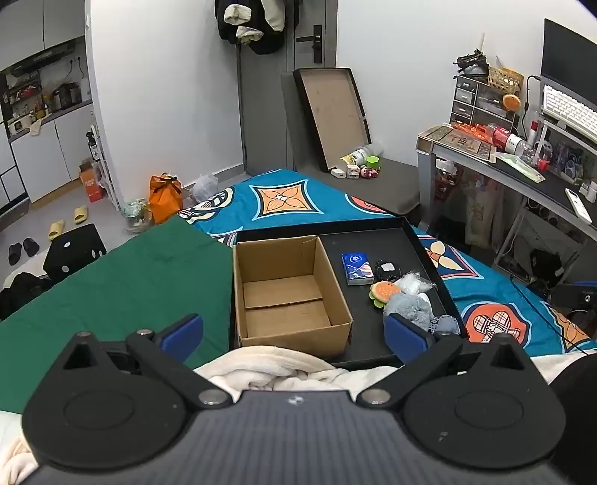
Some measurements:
**Question:** Which would the camera see as farther away: point (373, 294) or point (414, 213)? Use a full sentence.
**Answer:** Measured from the camera, the farther of point (373, 294) and point (414, 213) is point (414, 213).

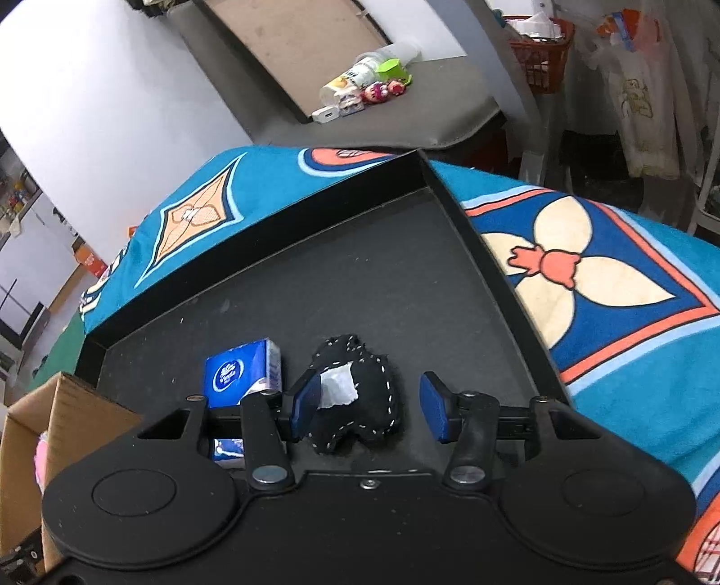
**Question:** Which would the camera see as farther away: point (312, 228) or point (303, 65)? Use a full sentence.
**Answer:** Measured from the camera, the farther of point (312, 228) and point (303, 65) is point (303, 65).

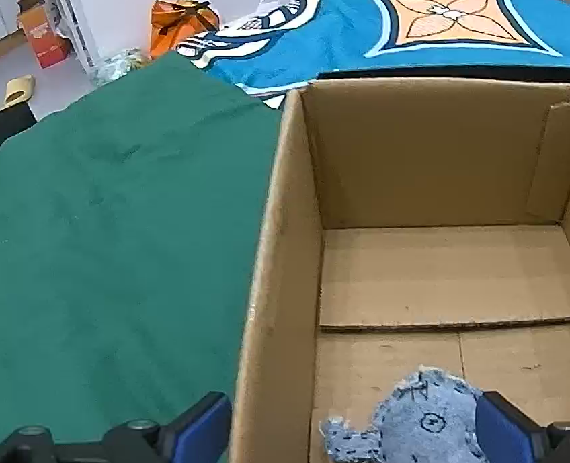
**Question:** Which would the camera see as farther away: point (247, 283) or point (111, 455)? Use a full sentence.
**Answer:** Measured from the camera, the farther of point (247, 283) and point (111, 455) is point (247, 283).

